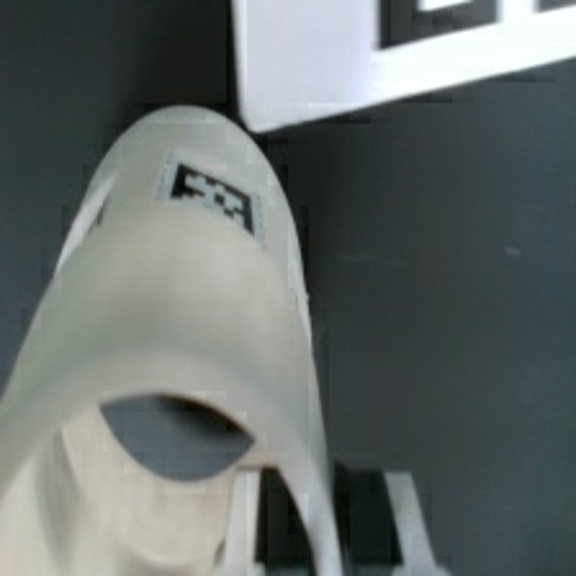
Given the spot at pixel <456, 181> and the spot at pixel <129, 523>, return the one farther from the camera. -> the spot at pixel <456, 181>
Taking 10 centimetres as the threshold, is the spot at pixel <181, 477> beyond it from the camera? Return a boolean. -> true
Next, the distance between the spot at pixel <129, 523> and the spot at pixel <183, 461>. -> 4.1 centimetres
